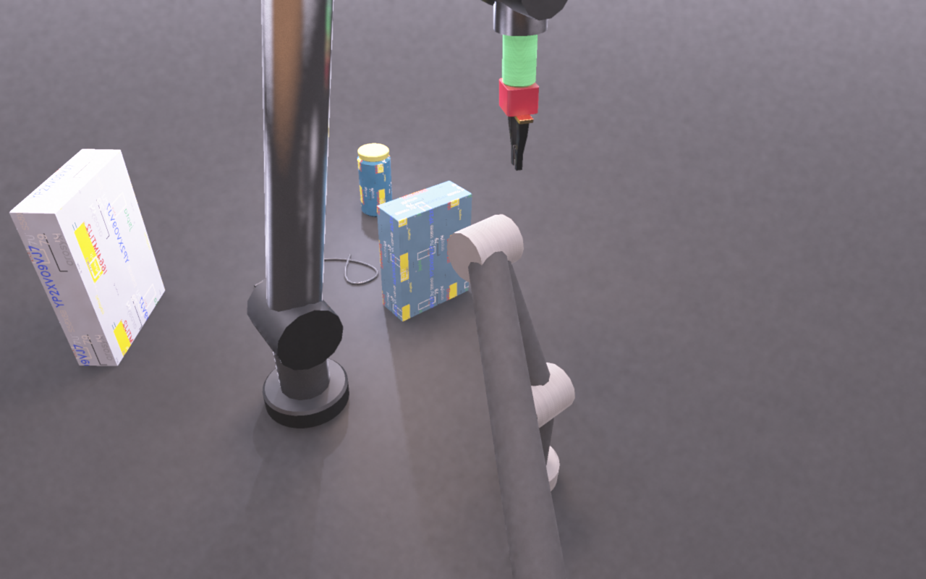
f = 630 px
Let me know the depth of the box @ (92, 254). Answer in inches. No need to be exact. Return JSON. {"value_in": 37}
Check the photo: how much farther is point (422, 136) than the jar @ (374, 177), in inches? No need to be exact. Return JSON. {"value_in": 17}
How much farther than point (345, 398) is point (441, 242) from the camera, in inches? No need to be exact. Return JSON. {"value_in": 6}
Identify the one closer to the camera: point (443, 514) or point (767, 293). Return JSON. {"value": "point (443, 514)"}
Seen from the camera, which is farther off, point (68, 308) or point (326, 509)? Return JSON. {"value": "point (68, 308)"}
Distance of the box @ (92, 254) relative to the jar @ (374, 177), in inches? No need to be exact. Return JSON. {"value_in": 23}
